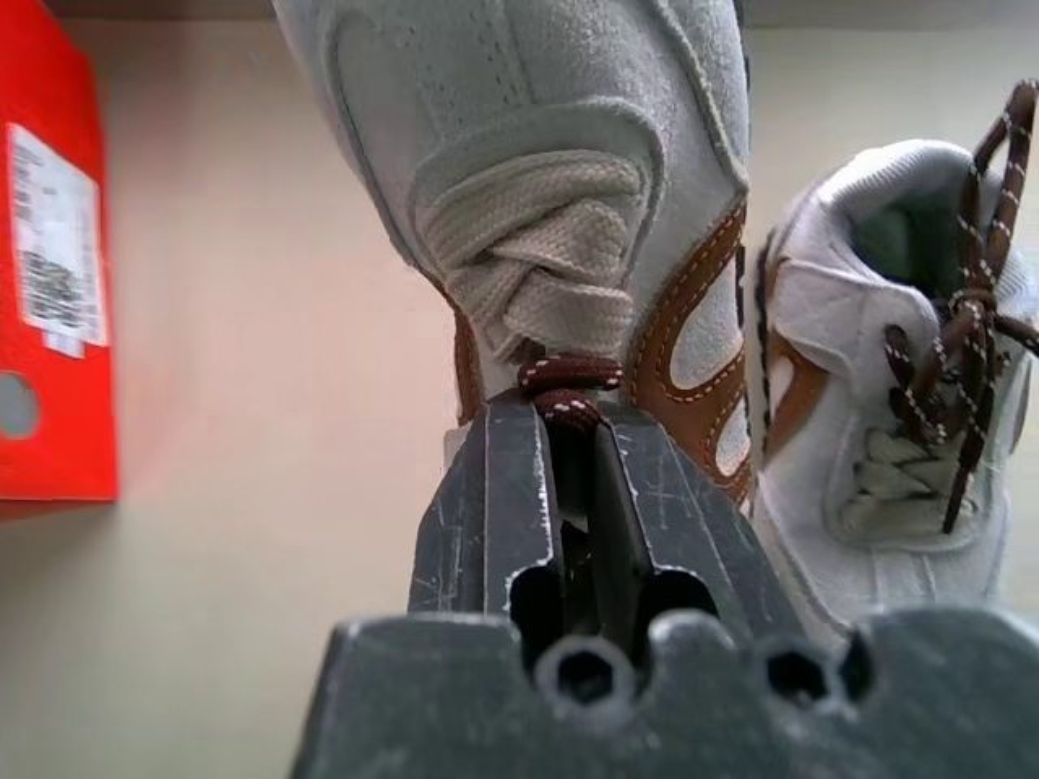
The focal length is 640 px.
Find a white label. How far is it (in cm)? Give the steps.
Location: (56, 195)
Edge pixels: (51, 150), (64, 343)
Apparent size = √((64 - 51)² + (343 - 150)²) = 193 px
Real size ≈ 6.2 cm
Distance from the camera = focal length · real size / apparent size = 640 · 6.2 / 193 = 20.6 cm
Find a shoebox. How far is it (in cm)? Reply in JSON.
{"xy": [56, 275], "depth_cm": 19.2}
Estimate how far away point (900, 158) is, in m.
0.170
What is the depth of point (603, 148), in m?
0.085
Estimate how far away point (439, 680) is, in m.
0.048
